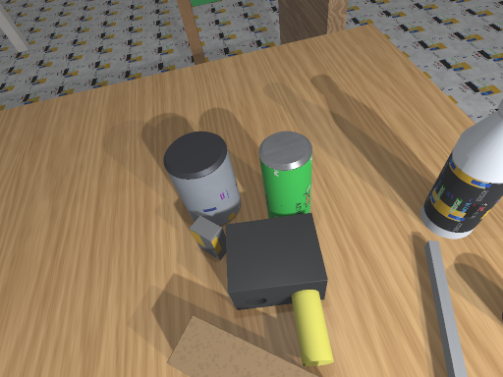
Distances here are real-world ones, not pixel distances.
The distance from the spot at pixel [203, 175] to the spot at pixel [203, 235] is 3 in.
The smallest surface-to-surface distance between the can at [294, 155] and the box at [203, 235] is 2 in.
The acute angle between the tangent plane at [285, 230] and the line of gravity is 90°.
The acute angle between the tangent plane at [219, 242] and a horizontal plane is 90°.
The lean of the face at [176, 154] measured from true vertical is 90°.
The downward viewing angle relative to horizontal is 52°.
